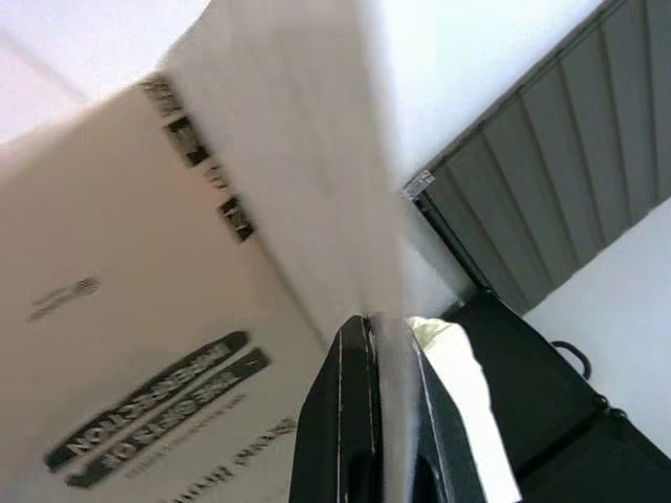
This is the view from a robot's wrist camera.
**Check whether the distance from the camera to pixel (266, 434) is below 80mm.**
no

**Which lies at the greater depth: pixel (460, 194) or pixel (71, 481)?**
pixel (460, 194)

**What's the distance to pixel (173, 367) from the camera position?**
about 155mm

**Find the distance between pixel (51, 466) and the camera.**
about 150mm

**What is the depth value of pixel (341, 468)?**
about 64mm

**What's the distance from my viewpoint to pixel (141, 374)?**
about 154mm

